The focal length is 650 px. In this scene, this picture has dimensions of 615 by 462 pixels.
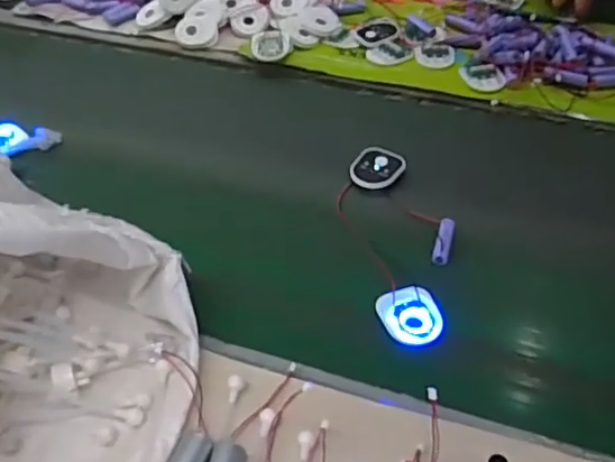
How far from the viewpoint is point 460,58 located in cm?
83.9

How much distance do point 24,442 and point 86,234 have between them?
0.164 metres

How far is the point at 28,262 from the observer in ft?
1.976

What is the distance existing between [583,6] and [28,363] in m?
0.822

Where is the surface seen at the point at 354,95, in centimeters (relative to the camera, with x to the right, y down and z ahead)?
(5.9, -17.0, 81.3)

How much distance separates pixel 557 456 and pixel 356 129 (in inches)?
16.89

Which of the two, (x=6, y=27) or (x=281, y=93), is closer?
(x=281, y=93)

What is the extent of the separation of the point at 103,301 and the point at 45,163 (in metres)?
0.250

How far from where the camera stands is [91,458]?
0.476 meters

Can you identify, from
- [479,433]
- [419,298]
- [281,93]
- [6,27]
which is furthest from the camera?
[6,27]

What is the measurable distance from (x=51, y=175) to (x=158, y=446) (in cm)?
37.9

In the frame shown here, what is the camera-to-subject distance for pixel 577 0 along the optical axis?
2.931 feet

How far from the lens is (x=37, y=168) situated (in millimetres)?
728

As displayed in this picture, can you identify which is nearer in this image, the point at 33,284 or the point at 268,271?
the point at 33,284

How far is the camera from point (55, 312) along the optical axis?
1.816 feet

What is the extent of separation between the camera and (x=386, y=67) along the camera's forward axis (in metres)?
0.830

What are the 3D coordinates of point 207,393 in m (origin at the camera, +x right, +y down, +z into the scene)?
(-0.079, 0.127, 0.507)

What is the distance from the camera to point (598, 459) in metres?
0.453

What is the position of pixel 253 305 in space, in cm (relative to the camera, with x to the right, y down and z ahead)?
(-5.6, 7.7, 66.8)

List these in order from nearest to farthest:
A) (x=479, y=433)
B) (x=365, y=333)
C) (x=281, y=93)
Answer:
(x=479, y=433), (x=365, y=333), (x=281, y=93)

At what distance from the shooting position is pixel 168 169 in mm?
725

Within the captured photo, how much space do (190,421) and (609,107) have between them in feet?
1.957

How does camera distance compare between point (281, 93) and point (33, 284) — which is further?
point (281, 93)
